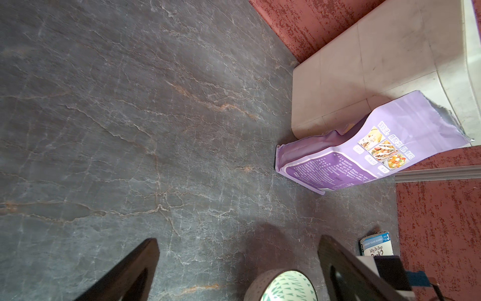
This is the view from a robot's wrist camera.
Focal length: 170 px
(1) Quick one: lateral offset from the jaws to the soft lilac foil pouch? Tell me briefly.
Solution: Close to 23.6 cm to the right.
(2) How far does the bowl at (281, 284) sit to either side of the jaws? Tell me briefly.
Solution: Approximately 6.0 cm to the right.
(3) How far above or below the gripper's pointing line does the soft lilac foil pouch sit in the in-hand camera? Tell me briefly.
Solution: 0.5 cm up relative to the gripper axis.
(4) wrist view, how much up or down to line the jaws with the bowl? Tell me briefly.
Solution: Roughly 17.5 cm down.
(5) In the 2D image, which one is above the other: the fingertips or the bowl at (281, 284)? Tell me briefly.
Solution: The fingertips appear above the bowl at (281, 284) in the 2D image.
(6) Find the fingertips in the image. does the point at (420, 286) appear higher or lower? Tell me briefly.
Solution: The point at (420, 286) is lower in the image.
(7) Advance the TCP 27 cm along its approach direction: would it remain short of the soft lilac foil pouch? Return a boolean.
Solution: false
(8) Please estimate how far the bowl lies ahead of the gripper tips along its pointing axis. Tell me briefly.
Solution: Looks like 6.8 cm.
